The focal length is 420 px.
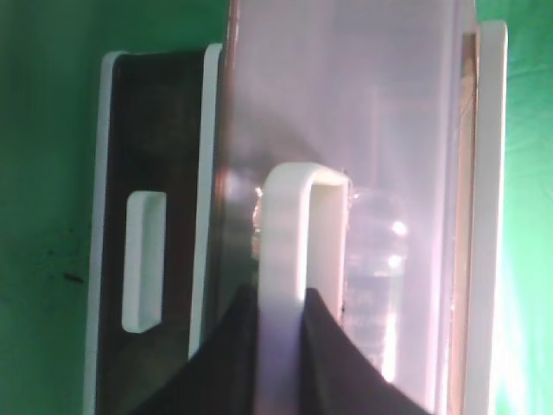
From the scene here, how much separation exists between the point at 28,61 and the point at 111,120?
0.059m

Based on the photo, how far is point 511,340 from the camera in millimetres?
444

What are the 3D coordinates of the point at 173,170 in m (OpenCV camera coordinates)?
(-0.069, -0.014, 0.278)

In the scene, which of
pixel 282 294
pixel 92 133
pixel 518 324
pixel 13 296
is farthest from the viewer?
pixel 518 324

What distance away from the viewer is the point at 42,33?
27.2cm

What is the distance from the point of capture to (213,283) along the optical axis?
26.3cm

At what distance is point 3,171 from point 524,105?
0.481 m

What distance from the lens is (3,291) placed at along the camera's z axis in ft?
0.807

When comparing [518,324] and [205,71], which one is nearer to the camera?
[205,71]

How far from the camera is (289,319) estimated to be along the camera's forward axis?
100 mm

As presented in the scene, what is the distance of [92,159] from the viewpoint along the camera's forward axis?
1.029 ft

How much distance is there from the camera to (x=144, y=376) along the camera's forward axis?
28.3cm

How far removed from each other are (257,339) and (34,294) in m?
0.226

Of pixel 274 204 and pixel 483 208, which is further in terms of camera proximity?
pixel 483 208

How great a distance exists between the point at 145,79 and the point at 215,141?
0.234ft

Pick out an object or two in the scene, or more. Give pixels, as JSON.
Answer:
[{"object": "bottle", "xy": [379, 259]}]

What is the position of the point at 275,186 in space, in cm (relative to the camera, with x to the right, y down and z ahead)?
(-0.1, -0.1, 10.7)

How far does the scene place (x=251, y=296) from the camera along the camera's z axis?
107 millimetres
